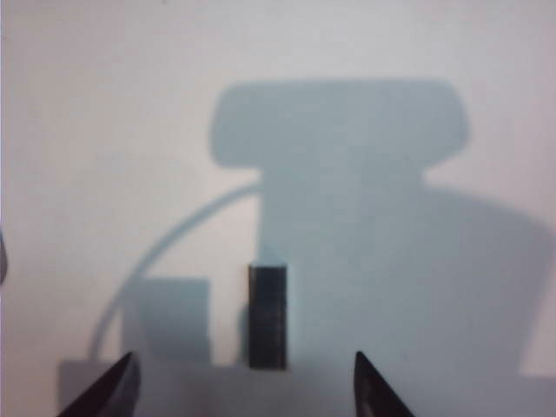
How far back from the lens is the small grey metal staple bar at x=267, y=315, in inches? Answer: It's about 5.2 inches away.
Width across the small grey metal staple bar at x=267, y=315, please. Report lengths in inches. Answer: 0.5 inches or so.
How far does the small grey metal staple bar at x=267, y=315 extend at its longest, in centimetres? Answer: I'd put the small grey metal staple bar at x=267, y=315 at 3.5 centimetres.
